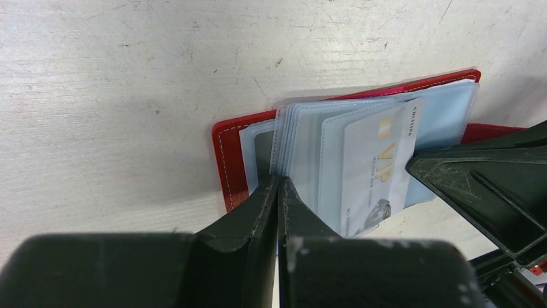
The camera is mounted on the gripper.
**Suppose the picture is rotated 270 degrees clockwise. Is the red cover at 479,132 then in the top or bottom half?**
top

**Should the camera swing left or right to carry the red cover at 479,132 away from the centre of the view?**
left

